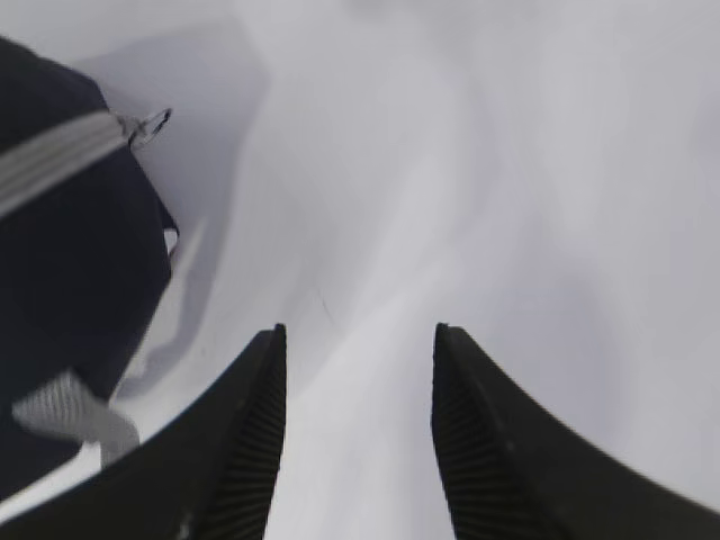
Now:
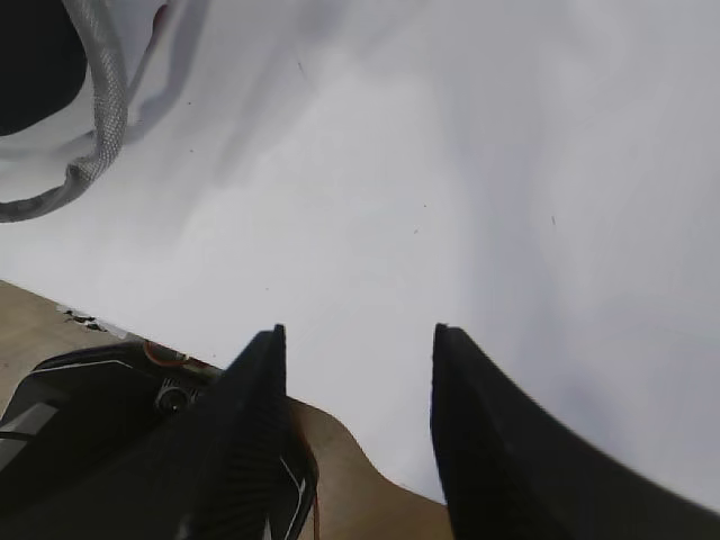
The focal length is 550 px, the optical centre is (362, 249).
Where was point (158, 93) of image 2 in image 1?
[167, 342]
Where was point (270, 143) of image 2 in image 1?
[292, 395]
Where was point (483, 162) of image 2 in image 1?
hidden
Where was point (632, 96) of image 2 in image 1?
[691, 335]
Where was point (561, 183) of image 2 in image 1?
[613, 436]
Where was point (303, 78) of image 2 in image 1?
[327, 320]
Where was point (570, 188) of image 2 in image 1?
[623, 441]
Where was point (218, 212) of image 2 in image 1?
hidden
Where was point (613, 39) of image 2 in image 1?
[670, 272]
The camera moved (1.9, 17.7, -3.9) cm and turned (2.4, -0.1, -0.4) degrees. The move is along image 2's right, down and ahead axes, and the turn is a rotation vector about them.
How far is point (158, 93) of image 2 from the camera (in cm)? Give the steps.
Match in image 1: (167, 342)
Lens distortion: small
With the camera's turn undone = (167, 342) rotated by (-2.4, 0.1, 0.4) degrees = (166, 364)
Parallax in y = 364 - 93 = 271 px
Pixels from centre = 364 - 249 = 115 px
Depth = (focal length · move down - pixels from centre · move ahead) / parallax = (550 · 17.7 - 115 · (-3.9)) / 271 = (9735 - (-448.5)) / 271 = 10183.5 / 271 = 37.6 cm
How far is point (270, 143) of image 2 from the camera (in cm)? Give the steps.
Match in image 1: (292, 395)
Lens distortion: small
With the camera's turn undone = (292, 395) rotated by (-2.4, 0.1, 0.4) degrees = (291, 419)
Parallax in y = 419 - 143 = 276 px
Pixels from centre = 419 - 249 = 170 px
Depth = (focal length · move down - pixels from centre · move ahead) / parallax = (550 · 17.7 - 170 · (-3.9)) / 276 = (9735 - (-663)) / 276 = 10398 / 276 = 37.7 cm
